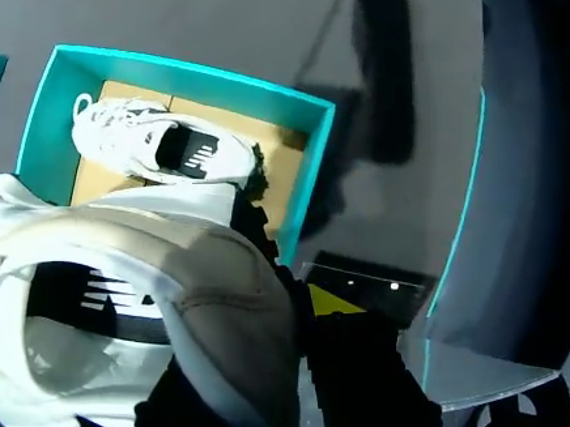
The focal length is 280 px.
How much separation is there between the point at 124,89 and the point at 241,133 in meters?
0.21

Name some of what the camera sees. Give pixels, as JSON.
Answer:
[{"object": "white shoe", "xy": [111, 291]}]

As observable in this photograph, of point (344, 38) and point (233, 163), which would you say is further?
point (344, 38)

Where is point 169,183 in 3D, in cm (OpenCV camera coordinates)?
(-12.5, -3.0, 28.0)

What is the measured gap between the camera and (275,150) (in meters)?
0.37

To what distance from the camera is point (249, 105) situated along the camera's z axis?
30.5 centimetres

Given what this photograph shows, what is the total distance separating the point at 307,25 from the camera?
0.36m

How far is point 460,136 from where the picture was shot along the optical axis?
0.38 metres

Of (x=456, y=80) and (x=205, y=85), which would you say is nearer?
(x=205, y=85)

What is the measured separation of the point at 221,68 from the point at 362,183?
0.885ft

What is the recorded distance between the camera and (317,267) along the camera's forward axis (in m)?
0.40

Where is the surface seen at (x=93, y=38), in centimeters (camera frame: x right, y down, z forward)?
(-36.5, -31.0, 34.3)

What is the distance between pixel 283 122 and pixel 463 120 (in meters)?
0.31

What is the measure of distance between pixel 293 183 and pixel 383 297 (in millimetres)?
229

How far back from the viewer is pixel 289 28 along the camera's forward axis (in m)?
0.36

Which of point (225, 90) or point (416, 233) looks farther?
point (416, 233)

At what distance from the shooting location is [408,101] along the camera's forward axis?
37.5 cm

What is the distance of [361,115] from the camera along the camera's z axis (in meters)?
0.38
